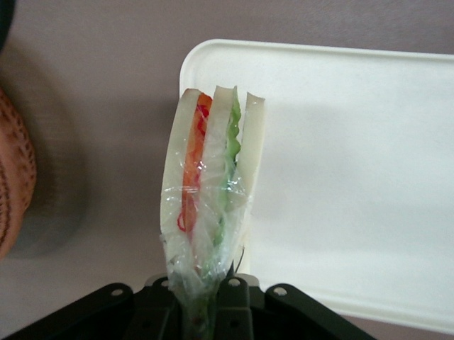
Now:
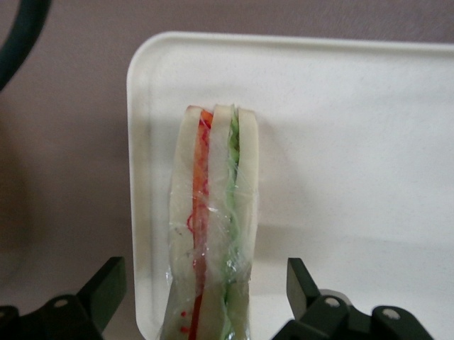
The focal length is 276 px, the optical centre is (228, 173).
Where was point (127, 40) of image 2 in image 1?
[177, 42]
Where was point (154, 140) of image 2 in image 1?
hidden
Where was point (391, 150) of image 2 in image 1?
[377, 127]
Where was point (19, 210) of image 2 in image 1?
[78, 180]
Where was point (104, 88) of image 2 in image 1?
[157, 80]
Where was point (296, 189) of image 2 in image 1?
[307, 157]
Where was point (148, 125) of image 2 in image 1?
hidden
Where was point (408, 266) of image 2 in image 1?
[387, 212]
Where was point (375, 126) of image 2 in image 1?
[366, 110]
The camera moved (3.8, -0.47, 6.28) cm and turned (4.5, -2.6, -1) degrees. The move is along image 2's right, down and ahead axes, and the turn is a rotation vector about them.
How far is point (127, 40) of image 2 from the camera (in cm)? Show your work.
In image 1: (177, 42)
Lens distortion: small
Corrected for the turn = (177, 42) rotated by (-4.5, 2.6, 1) degrees = (193, 68)
Shift in x = 193 - 127 = 66 px
Pixels from centre = 193 - 228 = -35 px
Depth = (focal length * move right - pixels from centre * move ahead) / shift = (276 * 3.8 - (-35) * 6.28) / 66 = (1048.8 - (-219.8)) / 66 = 1268.6 / 66 = 19.2 cm
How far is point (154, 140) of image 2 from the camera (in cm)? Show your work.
In image 1: hidden, so can't triangulate
Depth by eye ≈ 20.3 cm
